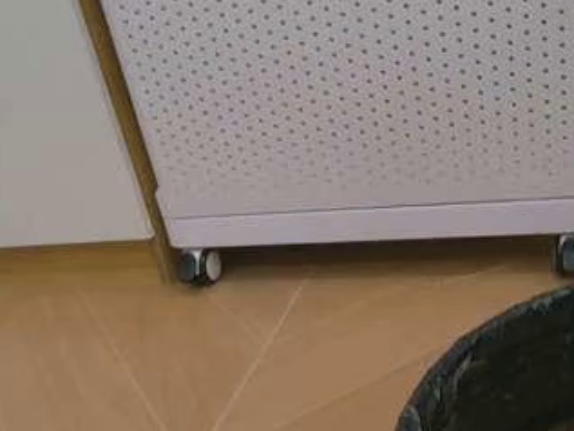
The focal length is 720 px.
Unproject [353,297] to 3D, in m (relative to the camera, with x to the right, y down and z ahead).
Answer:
(0.081, 0.099, 0.849)

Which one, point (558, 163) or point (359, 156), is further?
point (359, 156)

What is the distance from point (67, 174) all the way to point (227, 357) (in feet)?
1.115

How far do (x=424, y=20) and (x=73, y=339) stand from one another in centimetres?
56.3

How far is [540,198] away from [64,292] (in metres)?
0.666

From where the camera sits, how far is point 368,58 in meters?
0.764

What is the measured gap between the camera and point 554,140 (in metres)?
0.731

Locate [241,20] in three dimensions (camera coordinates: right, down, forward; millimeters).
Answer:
(-46, -206, 796)

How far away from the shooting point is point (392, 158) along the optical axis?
802 millimetres

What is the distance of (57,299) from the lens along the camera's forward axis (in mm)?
1027

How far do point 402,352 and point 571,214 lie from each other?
0.239 metres

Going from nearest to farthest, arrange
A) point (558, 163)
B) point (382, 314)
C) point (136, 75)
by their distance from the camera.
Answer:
point (558, 163), point (382, 314), point (136, 75)

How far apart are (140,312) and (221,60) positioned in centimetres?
33.9

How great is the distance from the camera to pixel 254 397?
712mm

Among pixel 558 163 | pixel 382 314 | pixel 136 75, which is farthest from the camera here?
pixel 136 75

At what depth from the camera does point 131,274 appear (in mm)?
1033

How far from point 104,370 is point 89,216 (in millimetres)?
237

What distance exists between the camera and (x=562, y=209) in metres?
0.755

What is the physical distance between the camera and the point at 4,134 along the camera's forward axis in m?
0.960

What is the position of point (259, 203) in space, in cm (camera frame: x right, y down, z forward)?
(-3.1, -1.3, 88.9)

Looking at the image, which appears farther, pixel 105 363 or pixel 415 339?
pixel 105 363

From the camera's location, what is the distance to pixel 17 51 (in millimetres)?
900
